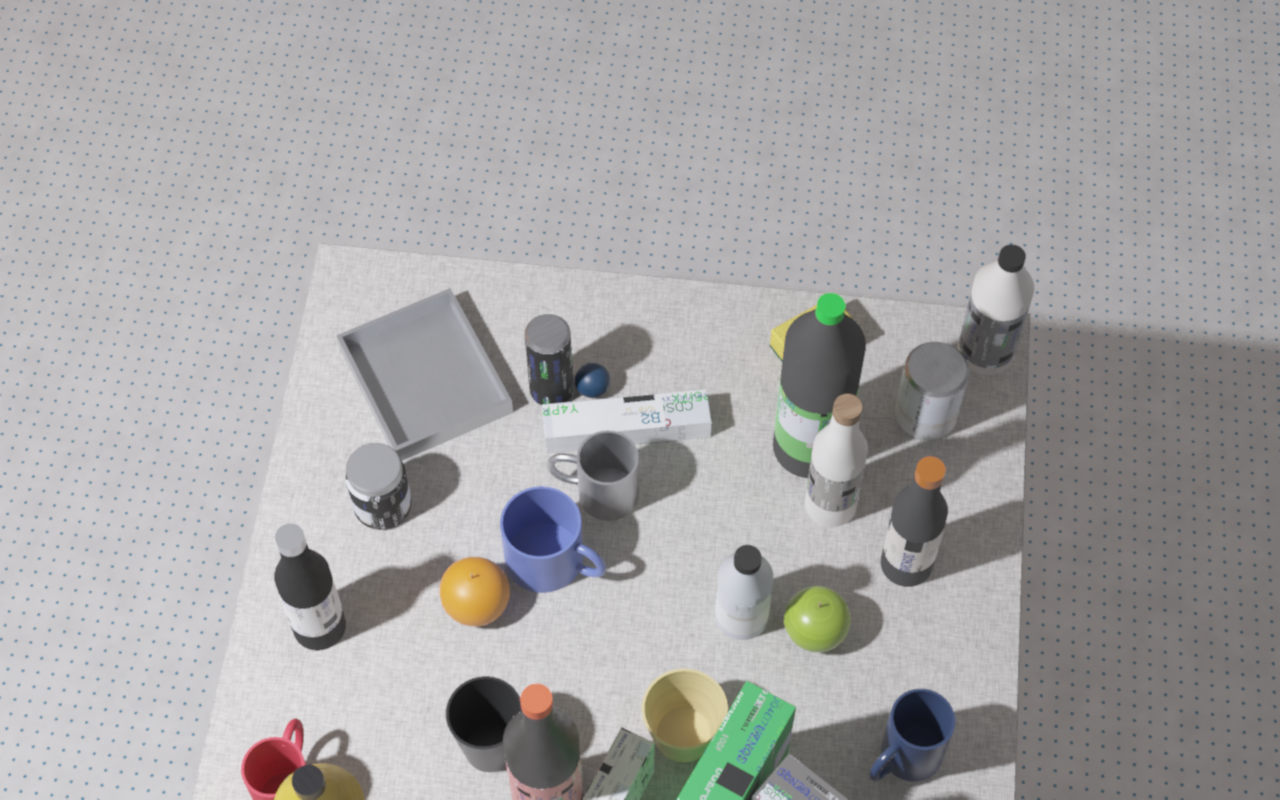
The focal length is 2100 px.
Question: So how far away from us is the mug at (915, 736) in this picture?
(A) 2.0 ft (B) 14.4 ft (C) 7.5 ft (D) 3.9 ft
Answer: C

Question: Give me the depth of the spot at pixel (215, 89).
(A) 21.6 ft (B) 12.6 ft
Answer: B

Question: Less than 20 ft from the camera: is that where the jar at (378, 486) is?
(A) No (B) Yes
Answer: B

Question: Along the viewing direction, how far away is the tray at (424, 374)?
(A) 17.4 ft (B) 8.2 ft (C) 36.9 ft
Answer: B

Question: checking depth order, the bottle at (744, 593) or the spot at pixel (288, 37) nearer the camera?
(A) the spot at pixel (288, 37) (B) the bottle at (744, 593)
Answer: B

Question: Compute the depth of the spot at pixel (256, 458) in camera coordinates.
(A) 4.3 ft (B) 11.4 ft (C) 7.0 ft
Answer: B

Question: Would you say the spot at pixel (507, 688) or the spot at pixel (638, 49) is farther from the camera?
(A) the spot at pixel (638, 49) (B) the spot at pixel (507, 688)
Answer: A

